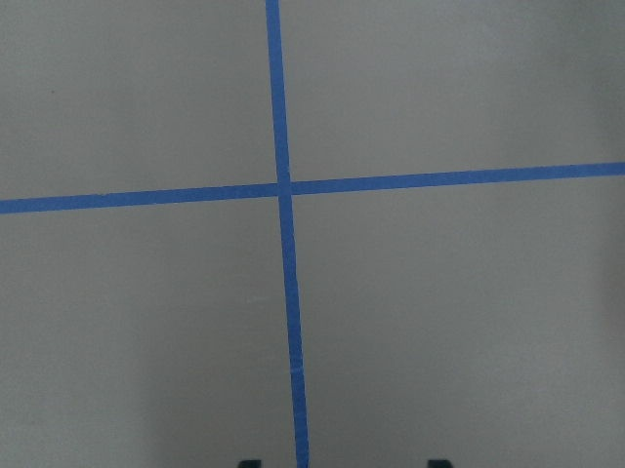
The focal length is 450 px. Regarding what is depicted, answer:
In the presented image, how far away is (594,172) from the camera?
0.356m

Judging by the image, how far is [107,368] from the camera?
34.1 centimetres

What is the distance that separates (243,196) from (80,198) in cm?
12.1

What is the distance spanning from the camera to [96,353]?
0.340 meters

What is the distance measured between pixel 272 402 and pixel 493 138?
0.870ft

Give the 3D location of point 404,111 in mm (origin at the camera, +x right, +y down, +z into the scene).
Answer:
(71, -96, 348)

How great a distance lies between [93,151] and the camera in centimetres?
33.7

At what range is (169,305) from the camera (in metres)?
0.342

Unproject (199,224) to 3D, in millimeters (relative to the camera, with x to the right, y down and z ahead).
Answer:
(-85, -8, 342)

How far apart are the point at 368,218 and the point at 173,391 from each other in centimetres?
19.8

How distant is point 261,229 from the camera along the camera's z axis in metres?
0.344

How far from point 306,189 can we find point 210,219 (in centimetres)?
7.6

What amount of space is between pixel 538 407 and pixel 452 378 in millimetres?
73

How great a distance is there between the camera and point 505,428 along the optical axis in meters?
0.356

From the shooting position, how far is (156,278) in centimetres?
34.1

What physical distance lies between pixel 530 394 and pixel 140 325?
1.010ft

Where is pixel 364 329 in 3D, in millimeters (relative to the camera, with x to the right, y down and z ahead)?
(40, 72, 349)

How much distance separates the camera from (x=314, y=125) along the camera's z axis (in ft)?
1.131
